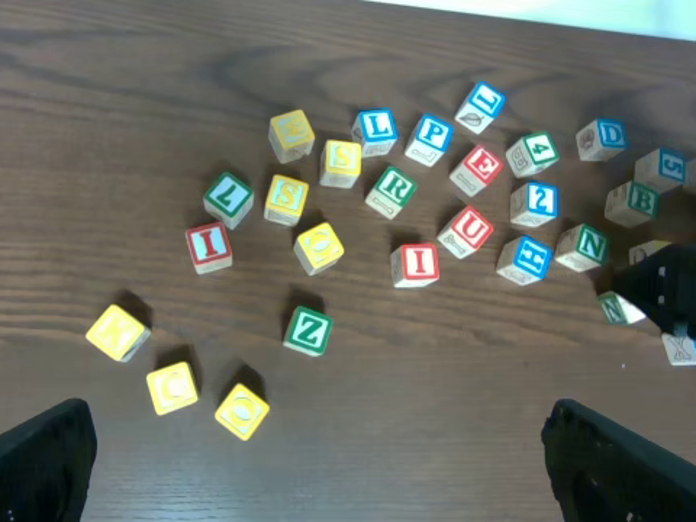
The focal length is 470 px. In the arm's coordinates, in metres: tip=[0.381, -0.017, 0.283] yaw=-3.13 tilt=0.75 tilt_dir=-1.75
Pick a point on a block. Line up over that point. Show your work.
Block: at (242, 412)
Going straight down, the gripper lands at: (250, 405)
Offset right in the picture ≈ -0.005 m
Offset up in the picture ≈ -0.005 m
Picture right, in the arm's axes = (cos(yaw), sin(yaw)) = (cos(-3.13), sin(-3.13)) = (-1.000, -0.012)
Picture up, in the arm's axes = (-sin(yaw), cos(yaw)) = (0.012, -1.000)
Move = offset right × picture right + offset up × picture up = -0.005 × (-1.000, -0.012) + (-0.005) × (0.012, -1.000) = (0.005, 0.005) m
Goal = tip + move = (0.381, -0.017) + (0.005, 0.005) = (0.386, -0.012) m
Distance to move = √(0.005² + 0.005²) = 0.007 m
Lined up already (within 0.02 m)? 0.007 < 0.02, so yes
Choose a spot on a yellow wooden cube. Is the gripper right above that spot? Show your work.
Yellow wooden cube: at (171, 384)
Going straight down, the gripper lands at: (250, 405)
Offset right in the picture ≈ -0.056 m
Offset up in the picture ≈ 0.014 m
Picture right, in the arm's axes = (cos(yaw), sin(yaw)) = (cos(-3.13), sin(-3.13)) = (-1.000, -0.012)
Picture up, in the arm's axes = (-sin(yaw), cos(yaw)) = (0.012, -1.000)
Move = offset right × picture right + offset up × picture up = -0.056 × (-1.000, -0.012) + 0.014 × (0.012, -1.000) = (0.056, -0.013) m
Goal = tip + move = (0.381, -0.017) + (0.056, -0.013) = (0.437, -0.030) m
Distance to move = √(0.056² + (-0.013)²) = 0.057 m
Lined up (within 0.02 m)? 0.057 ≥ 0.02, so no
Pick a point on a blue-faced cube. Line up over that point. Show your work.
Blue-faced cube: at (374, 132)
Going straight down, the gripper lands at: (250, 405)
Offset right in the picture ≈ 0.098 m
Offset up in the picture ≈ 0.229 m
Picture right, in the arm's axes = (cos(yaw), sin(yaw)) = (cos(-3.13), sin(-3.13)) = (-1.000, -0.012)
Picture up, in the arm's axes = (-sin(yaw), cos(yaw)) = (0.012, -1.000)
Move = offset right × picture right + offset up × picture up = 0.098 × (-1.000, -0.012) + 0.229 × (0.012, -1.000) = (-0.095, -0.230) m
Goal = tip + move = (0.381, -0.017) + (-0.095, -0.230) = (0.286, -0.247) m
Distance to move = √((-0.095)² + (-0.230)²) = 0.249 m
Lined up already (within 0.02 m)? 0.249 ≥ 0.02, so no
